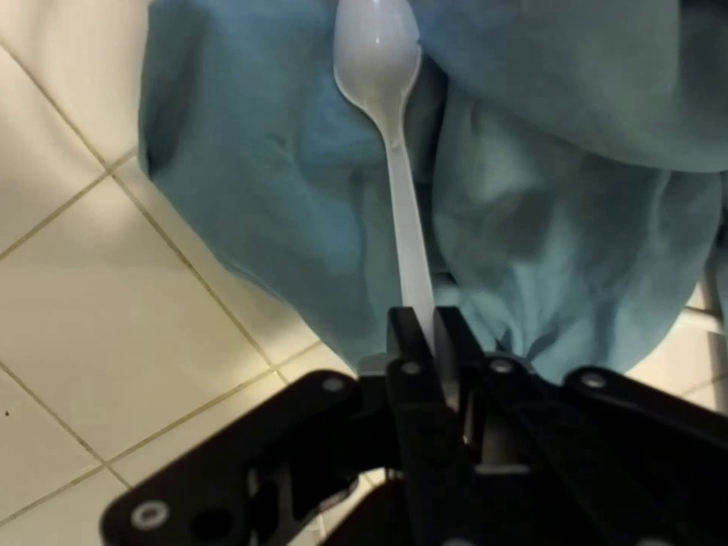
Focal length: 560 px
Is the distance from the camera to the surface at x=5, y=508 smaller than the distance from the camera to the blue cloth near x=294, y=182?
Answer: no
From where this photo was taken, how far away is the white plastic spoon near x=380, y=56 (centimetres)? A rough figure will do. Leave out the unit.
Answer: 17
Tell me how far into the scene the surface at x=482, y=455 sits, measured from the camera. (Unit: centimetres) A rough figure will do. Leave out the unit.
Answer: 13
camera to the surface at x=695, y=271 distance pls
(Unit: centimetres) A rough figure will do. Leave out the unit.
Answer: 20
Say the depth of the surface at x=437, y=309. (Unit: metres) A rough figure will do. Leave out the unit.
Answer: 0.17
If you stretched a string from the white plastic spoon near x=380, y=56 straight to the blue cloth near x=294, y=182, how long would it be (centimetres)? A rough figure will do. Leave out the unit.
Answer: 5
